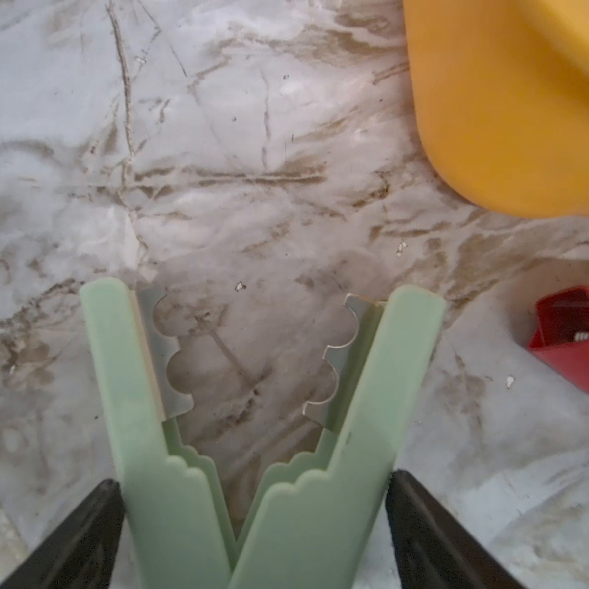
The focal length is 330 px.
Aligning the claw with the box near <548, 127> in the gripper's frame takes 2.8 inches to the right and 3.5 inches up.
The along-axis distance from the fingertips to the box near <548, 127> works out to 1.0 inches.
